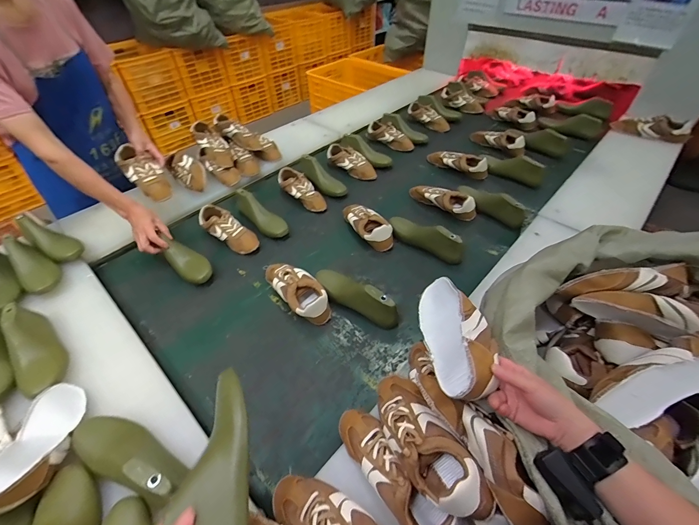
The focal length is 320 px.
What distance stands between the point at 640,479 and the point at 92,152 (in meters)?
1.424

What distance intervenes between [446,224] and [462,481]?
2.676 feet

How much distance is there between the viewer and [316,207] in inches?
42.20

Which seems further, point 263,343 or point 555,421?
point 263,343

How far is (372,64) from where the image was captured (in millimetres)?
2308

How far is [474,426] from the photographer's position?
1.422ft

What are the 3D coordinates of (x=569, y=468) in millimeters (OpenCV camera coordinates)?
(256, 239, 373)

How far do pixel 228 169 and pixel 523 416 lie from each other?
3.550 ft

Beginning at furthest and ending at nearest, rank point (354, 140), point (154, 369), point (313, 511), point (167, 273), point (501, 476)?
point (354, 140) → point (167, 273) → point (154, 369) → point (313, 511) → point (501, 476)

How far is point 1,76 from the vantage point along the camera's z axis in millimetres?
746

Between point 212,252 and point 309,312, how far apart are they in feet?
1.339

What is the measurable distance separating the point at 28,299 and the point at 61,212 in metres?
0.470

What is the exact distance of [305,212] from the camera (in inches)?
42.16

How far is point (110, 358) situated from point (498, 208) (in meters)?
1.093

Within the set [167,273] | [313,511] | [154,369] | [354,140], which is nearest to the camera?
[313,511]

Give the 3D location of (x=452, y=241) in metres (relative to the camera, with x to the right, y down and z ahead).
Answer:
(0.282, -0.057, 0.876)

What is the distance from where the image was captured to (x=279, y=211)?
109.5cm

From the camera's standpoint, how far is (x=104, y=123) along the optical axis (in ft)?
3.342

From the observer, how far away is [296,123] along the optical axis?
1467mm

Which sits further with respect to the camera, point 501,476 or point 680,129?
point 680,129

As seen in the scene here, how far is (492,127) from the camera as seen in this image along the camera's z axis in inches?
60.46

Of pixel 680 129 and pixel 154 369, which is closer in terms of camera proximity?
pixel 154 369

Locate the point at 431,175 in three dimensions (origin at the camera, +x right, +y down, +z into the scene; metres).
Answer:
(0.318, -0.340, 1.249)
